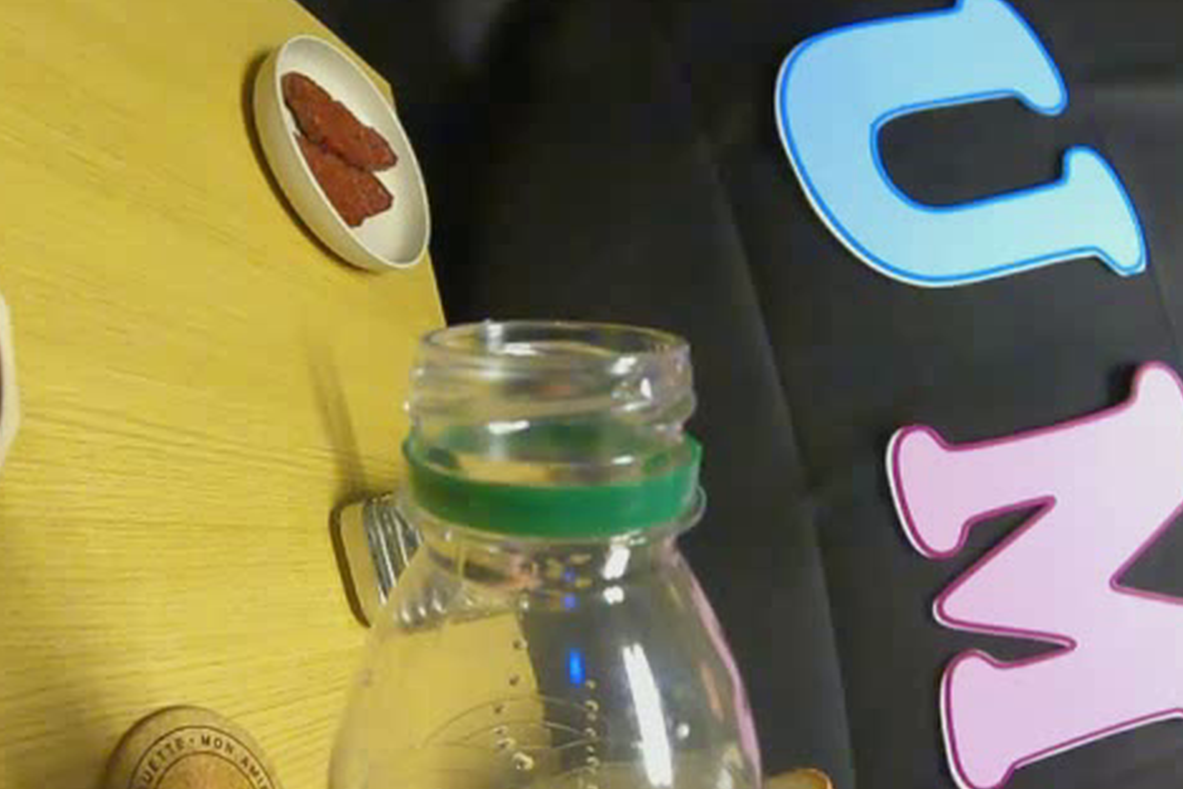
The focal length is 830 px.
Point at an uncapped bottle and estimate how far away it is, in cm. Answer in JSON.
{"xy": [543, 714], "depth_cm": 9.0}
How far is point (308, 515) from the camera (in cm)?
43.3
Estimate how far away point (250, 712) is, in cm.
34.4
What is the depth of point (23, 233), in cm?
27.6
